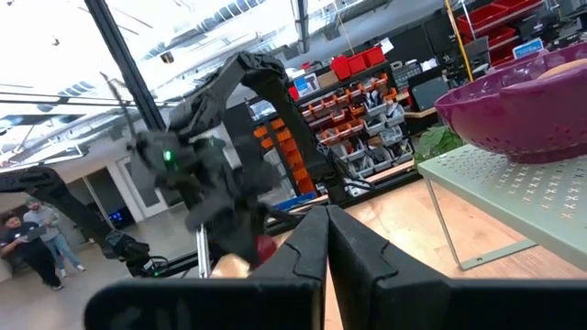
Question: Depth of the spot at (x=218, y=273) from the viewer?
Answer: about 70.5 centimeters

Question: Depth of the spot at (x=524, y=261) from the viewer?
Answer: about 34.9 centimeters

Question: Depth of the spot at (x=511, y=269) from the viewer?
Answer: about 34.5 centimeters

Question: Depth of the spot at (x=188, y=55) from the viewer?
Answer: about 434.3 centimeters

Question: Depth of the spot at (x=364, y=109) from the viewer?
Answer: about 233.8 centimeters

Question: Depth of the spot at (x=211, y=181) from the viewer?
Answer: about 40.8 centimeters

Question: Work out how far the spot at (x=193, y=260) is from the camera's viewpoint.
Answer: about 82.0 centimeters

